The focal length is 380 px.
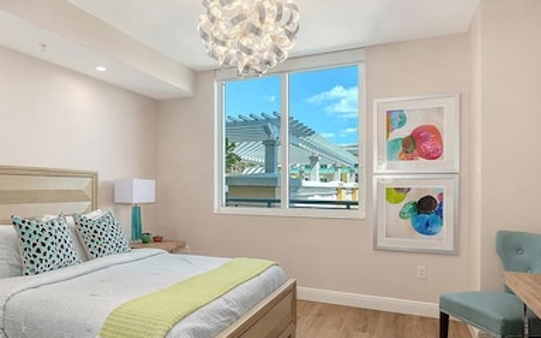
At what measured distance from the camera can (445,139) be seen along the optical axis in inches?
153

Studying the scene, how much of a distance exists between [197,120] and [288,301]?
269 centimetres

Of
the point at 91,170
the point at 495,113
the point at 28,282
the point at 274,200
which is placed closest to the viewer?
the point at 28,282

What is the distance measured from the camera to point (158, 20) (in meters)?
3.34

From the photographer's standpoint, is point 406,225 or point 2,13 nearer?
point 2,13

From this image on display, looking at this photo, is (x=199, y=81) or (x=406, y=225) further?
(x=199, y=81)

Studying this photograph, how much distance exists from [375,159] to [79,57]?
3.02m

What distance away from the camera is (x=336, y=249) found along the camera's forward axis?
423cm

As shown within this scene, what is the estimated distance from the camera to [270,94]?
4740 millimetres

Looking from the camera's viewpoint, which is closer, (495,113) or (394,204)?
(495,113)

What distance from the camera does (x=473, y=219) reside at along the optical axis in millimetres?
3596

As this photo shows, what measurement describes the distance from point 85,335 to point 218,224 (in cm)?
294

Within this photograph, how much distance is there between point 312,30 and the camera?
372 cm

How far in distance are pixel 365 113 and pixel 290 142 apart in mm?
894

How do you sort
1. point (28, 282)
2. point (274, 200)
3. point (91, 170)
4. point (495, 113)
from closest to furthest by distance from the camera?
1. point (28, 282)
2. point (495, 113)
3. point (91, 170)
4. point (274, 200)

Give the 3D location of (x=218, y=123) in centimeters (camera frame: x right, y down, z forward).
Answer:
(-69, -56, 485)

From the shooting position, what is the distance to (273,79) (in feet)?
15.5

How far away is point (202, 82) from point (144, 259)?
2510 mm

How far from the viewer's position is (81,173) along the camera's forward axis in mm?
3718

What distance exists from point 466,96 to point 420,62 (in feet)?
1.77

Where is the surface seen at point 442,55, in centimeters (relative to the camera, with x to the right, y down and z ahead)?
(160, -106, 395)

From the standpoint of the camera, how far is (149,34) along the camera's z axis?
3617mm

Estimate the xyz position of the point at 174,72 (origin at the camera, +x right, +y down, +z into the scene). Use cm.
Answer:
(-113, -110, 438)
